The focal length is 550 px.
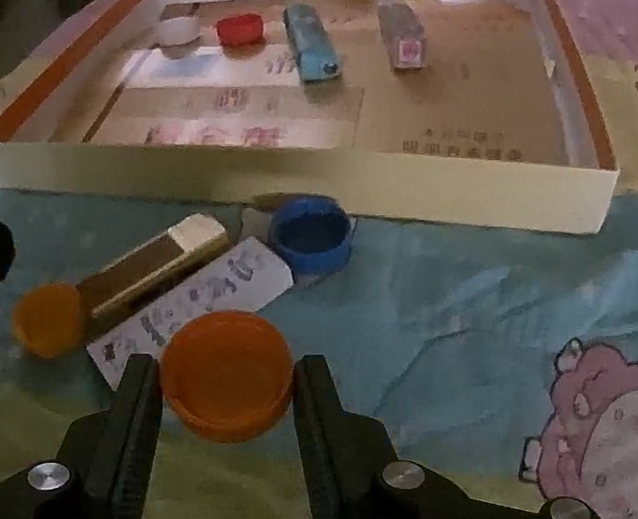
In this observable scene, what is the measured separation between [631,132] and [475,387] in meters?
0.17

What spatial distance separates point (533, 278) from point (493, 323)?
25mm

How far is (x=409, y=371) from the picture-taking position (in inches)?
6.98

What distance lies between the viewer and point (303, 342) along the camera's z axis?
0.19m

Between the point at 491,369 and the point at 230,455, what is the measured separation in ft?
0.29

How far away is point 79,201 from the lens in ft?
0.82

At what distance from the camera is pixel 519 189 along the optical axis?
0.20 metres

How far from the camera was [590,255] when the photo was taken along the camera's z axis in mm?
198

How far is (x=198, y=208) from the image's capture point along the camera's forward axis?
23.8cm

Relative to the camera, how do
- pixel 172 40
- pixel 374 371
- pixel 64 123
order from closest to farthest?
pixel 374 371, pixel 64 123, pixel 172 40

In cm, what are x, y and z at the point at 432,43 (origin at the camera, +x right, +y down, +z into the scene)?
(7.2, -12.8, 31.1)

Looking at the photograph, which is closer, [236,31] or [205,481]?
[205,481]

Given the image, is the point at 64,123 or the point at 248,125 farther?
the point at 64,123

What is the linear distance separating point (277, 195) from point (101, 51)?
0.674ft

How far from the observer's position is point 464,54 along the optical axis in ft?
0.98

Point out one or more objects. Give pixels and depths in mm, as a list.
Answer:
- cardboard tray [295,175]: 216 mm
- orange cap [46,318]: 191 mm
- blue cap [311,232]: 208 mm
- counter [492,330]: 183 mm

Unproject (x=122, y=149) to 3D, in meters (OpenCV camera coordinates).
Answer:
(-0.084, -0.047, 0.223)

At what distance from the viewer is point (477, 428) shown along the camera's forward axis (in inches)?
6.34
